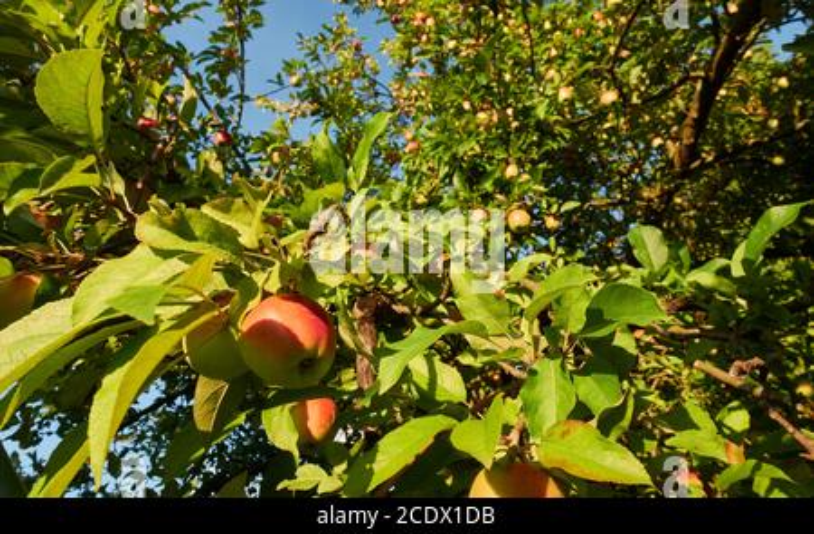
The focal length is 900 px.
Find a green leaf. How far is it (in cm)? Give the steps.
Location: (131, 382)
Edge pixels: (91, 466), (190, 312)
Span in pixels = sqrt((190 - 91)^2 + (466 - 312)^2) = 183 px
Actual span: about 10.9 cm
Distance from the camera = focal length * actual span / span in pixels = 900 * 10.9 / 183 = 53.6 cm
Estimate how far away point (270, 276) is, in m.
0.624
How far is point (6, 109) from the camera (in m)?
0.830
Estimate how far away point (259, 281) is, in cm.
61.9
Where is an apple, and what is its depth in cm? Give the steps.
Location: (288, 341)
Edge pixels: (243, 321), (331, 361)
Span in pixels = sqrt((331 - 243)^2 + (361 - 321)^2) = 97 px
Actual span: about 6.7 cm
Distance from the camera = focal length * actual span / span in pixels = 900 * 6.7 / 97 = 62.2 cm
